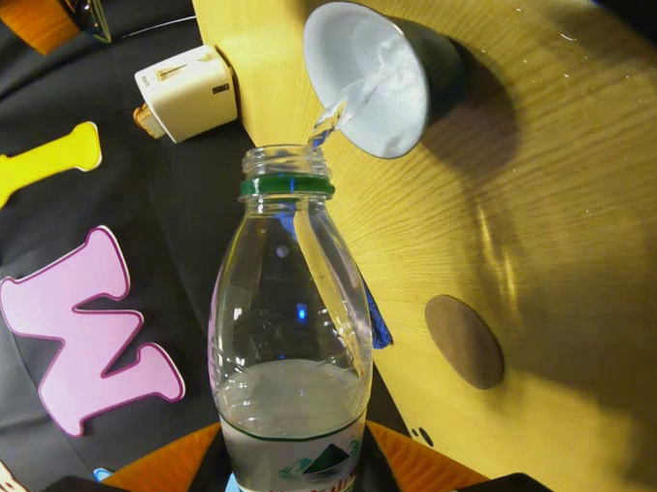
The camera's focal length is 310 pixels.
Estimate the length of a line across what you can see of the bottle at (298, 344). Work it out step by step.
Physical size: about 5.6 cm
Edge pixels: (209, 344), (371, 344)
Size in pixels = 371 - 209 = 162 px
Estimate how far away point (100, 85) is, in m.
0.51
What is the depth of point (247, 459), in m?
0.10
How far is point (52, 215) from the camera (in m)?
0.47
